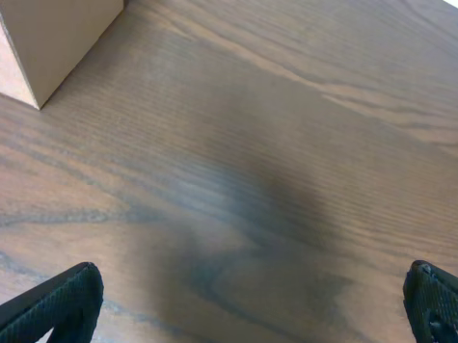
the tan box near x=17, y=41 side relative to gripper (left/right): left
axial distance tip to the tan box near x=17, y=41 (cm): 12.1
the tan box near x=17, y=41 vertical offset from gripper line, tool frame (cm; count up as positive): 6.5
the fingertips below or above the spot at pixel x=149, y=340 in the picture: above
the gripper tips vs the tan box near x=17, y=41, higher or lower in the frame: lower
